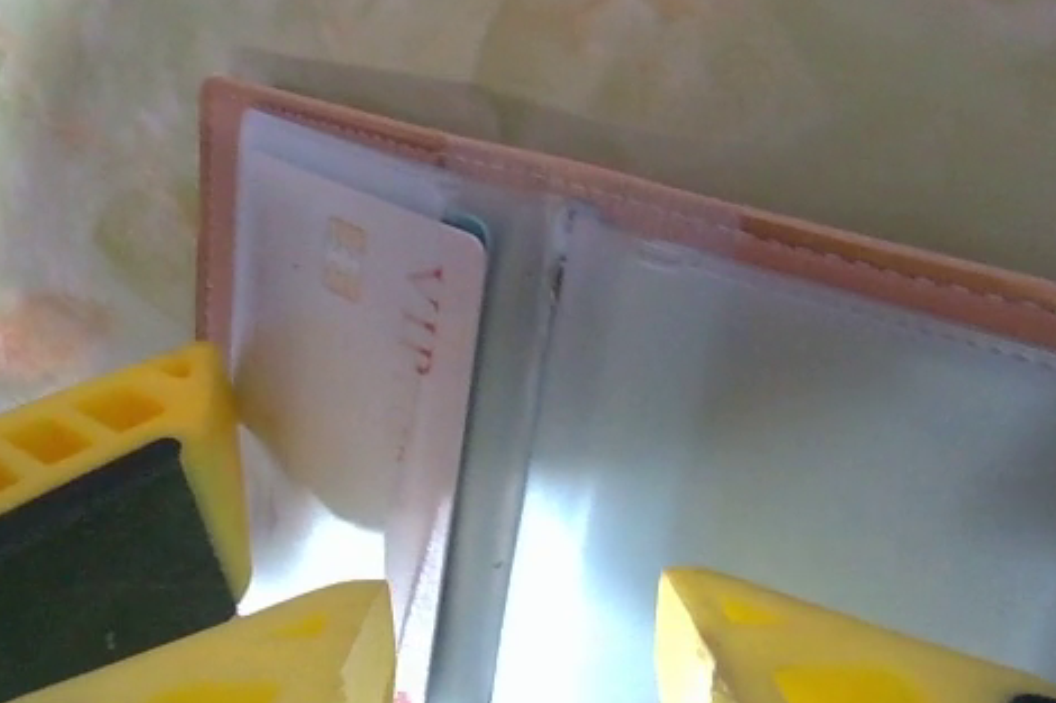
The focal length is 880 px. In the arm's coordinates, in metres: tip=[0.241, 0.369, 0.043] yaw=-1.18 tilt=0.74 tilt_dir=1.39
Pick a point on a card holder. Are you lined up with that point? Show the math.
Card holder: at (947, 450)
Going straight down, the gripper lands at: (638, 543)
Offset right in the image ≈ 0.035 m
Offset up in the image ≈ 0.017 m
Image right, in the arm's axes = (cos(yaw), sin(yaw)) = (cos(-1.18), sin(-1.18)) = (0.381, -0.925)
Image up, in the arm's axes = (-sin(yaw), cos(yaw)) = (0.925, 0.381)
Move = offset right × image right + offset up × image up = 0.035 × (0.381, -0.925) + 0.017 × (0.925, 0.381) = (0.029, -0.026) m
Target = tip + move = (0.241, 0.369) + (0.029, -0.026) = (0.270, 0.343) m
Length of the move = √(0.029² + (-0.026)²) = 0.039 m
Lined up (within 0.02 m)? 0.039 ≥ 0.02, so no
